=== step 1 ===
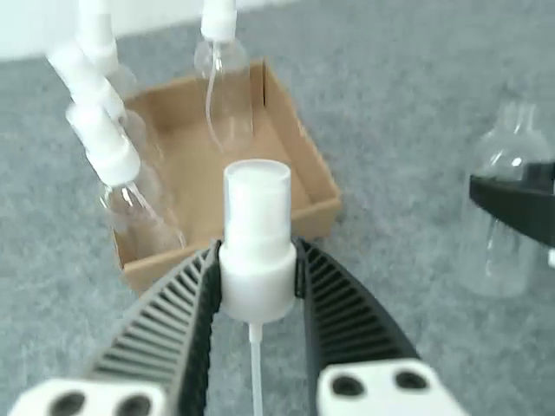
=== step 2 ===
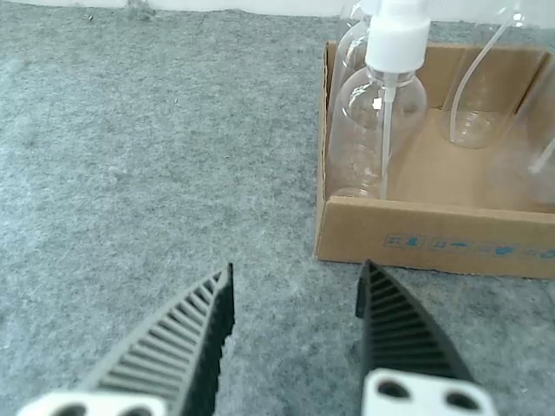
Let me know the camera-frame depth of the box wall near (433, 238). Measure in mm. 198
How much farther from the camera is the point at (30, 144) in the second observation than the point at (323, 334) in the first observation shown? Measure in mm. 216
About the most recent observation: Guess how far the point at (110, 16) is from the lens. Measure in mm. 440
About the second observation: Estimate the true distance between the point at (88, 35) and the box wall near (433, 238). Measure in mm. 405
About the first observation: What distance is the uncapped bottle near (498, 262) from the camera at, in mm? 247
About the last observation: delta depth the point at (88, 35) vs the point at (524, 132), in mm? 115
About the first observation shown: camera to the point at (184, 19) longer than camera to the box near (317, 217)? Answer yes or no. Yes
